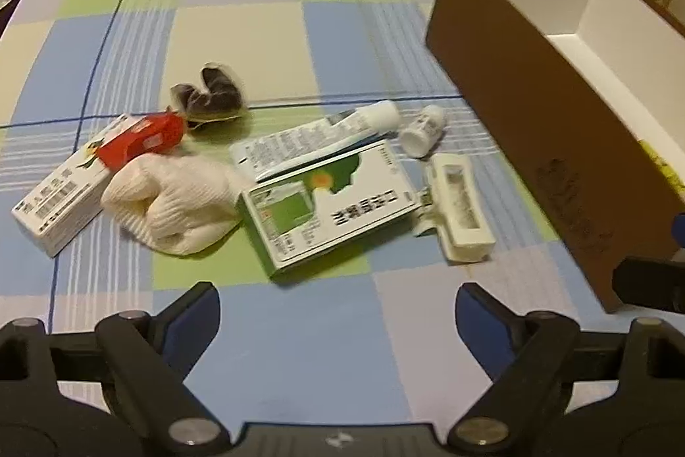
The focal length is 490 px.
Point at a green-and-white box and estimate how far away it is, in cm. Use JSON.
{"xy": [299, 214], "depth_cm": 30.7}
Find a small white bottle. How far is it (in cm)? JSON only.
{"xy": [424, 131], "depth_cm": 39.1}
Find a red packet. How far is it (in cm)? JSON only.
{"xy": [156, 131], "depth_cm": 32.1}
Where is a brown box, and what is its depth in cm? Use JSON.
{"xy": [562, 60], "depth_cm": 32.5}
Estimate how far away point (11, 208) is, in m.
0.317
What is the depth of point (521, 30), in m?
0.361
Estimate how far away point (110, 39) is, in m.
0.460
